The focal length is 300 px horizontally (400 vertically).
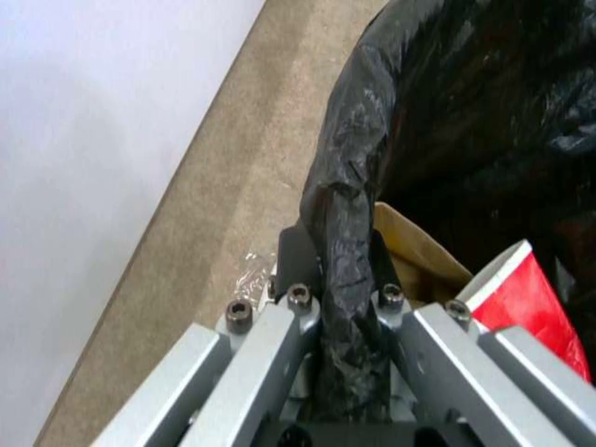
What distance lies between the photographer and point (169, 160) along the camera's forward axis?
23.31 inches

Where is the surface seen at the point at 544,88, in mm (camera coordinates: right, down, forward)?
(139, -56, 171)

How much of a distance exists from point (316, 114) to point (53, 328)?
1.889ft

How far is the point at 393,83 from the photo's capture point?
0.396 feet

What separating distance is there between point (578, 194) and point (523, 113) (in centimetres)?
6.4

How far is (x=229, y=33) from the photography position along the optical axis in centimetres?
72.1

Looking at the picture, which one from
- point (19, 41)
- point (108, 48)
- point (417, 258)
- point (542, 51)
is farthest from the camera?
point (108, 48)

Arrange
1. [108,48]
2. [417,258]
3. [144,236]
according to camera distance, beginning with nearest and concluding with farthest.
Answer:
[417,258] → [108,48] → [144,236]

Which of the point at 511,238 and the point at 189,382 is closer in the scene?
the point at 189,382

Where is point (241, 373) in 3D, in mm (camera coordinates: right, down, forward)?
(-13, 27, 71)

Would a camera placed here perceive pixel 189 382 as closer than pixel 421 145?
Yes

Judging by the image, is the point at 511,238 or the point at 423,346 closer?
the point at 423,346

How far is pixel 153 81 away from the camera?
1.648 feet

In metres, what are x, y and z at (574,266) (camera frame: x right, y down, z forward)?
(0.192, 0.023, 0.211)

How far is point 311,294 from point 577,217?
0.212 m

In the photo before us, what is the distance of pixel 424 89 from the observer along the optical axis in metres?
0.154

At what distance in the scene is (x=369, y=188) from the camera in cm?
10.6

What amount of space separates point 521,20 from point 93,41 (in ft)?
1.472

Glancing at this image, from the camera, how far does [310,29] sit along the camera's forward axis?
0.863 meters

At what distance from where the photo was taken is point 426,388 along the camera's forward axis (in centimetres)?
8.1

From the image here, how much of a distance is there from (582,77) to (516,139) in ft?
0.122

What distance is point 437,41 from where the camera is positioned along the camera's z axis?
5.51 inches

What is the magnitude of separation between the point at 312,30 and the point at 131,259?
64.8 centimetres
